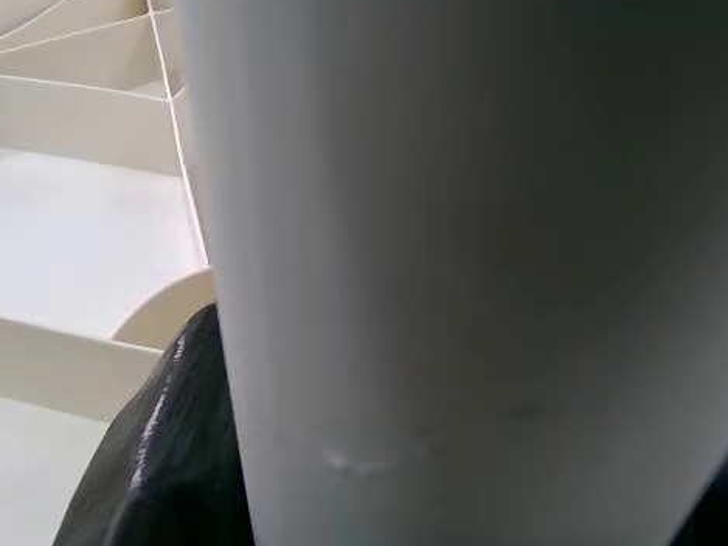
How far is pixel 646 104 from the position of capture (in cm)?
4.6

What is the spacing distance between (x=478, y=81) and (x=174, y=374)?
0.04 m

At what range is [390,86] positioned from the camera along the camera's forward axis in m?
0.05

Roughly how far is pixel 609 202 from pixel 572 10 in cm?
1.5

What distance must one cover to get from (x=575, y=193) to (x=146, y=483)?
4.4cm

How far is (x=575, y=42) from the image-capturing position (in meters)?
0.04

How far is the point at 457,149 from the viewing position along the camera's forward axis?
0.05 metres

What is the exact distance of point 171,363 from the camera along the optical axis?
6.6 cm

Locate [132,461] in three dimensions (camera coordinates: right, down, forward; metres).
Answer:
(-0.021, 0.017, 0.058)

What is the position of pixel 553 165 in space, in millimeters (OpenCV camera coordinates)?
(15, -8, 48)

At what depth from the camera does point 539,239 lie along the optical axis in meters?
0.05

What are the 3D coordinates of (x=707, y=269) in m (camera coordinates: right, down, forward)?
(0.030, 0.000, 0.056)

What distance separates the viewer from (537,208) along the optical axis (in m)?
0.05

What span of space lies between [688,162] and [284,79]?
0.03 meters

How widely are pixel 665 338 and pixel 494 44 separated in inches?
1.27

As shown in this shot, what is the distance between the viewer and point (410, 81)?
0.05 metres

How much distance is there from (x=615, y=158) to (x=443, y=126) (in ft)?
0.04

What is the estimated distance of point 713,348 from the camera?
0.06 metres
